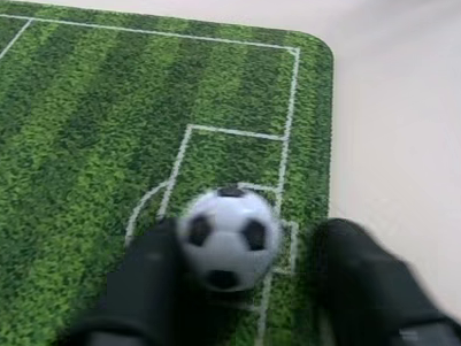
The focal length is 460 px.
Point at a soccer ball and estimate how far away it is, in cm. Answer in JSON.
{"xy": [229, 229], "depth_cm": 8.2}
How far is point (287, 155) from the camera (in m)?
0.13
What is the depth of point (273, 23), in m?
0.18
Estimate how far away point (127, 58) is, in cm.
16.0
